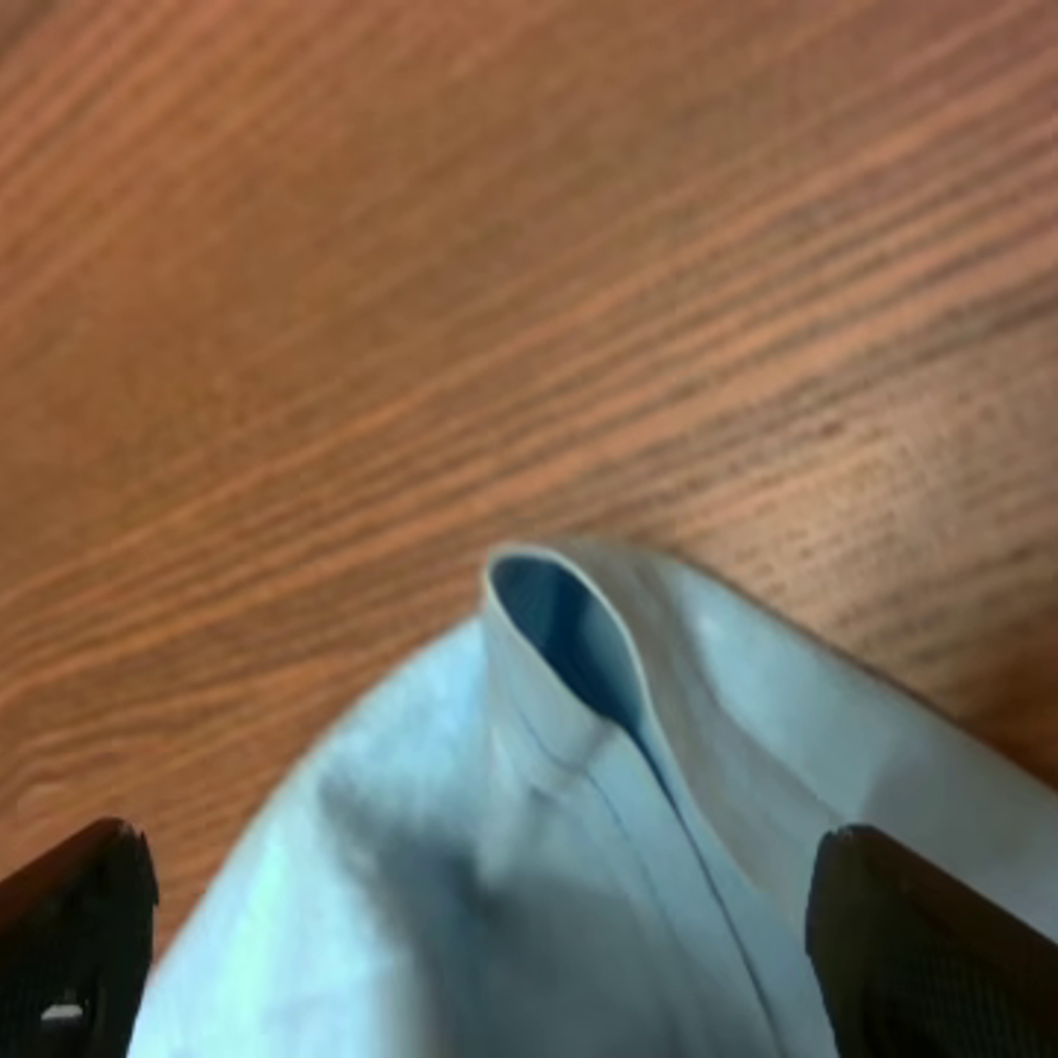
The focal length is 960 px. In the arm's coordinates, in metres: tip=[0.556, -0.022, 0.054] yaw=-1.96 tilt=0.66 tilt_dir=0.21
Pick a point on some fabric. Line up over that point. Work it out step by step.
Fabric: at (509, 886)
Where the gripper would land: (625, 791)
Gap right in the image ~ -0.020 m
Gap up in the image ~ -0.017 m
Image right, in the arm's axes = (cos(yaw), sin(yaw)) = (cos(-1.96), sin(-1.96)) = (-0.379, -0.925)
Image up, in the arm's axes = (-sin(yaw), cos(yaw)) = (0.925, -0.379)
Move = gap right * image right + gap up * image up = -0.020 * (-0.379, -0.925) + (-0.017) * (0.925, -0.379) = (-0.008, 0.025) m
New position = tip + move = (0.556, -0.022) + (-0.008, 0.025) = (0.548, 0.003) m
Distance to move = sqrt((-0.008)**2 + 0.025**2) = 0.026 m
Lined up before moving (within 0.02 m)? 0.026 >= 0.02, so no
